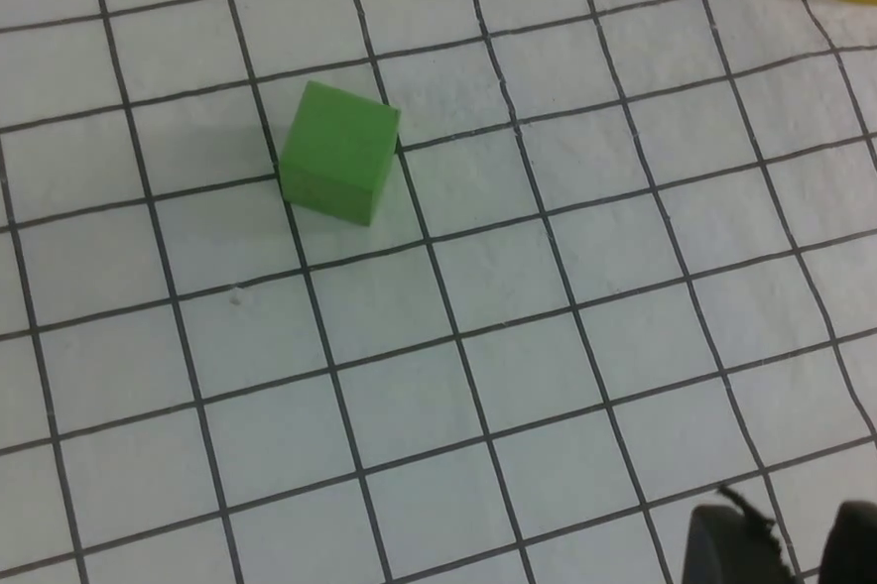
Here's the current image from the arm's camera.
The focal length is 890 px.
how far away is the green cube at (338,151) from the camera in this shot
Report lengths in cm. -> 31.9 centimetres.
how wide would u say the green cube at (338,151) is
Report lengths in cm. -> 3.8 centimetres.
